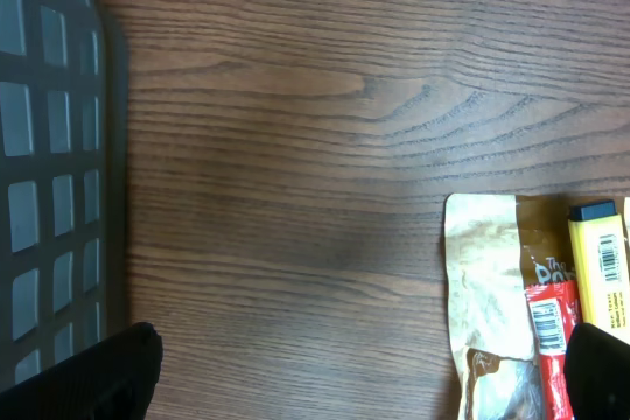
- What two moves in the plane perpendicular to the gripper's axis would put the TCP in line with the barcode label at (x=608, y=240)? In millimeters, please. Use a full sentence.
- It's 137 millimeters right and 32 millimeters down in the gripper's frame.
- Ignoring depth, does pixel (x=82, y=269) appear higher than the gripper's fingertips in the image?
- Yes.
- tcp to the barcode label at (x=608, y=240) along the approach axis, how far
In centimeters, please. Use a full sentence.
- In the pointing direction, the distance still to close between the jaws and the barcode label at (x=608, y=240) is 10.4 centimeters.
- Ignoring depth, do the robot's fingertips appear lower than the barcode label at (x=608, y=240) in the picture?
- Yes.
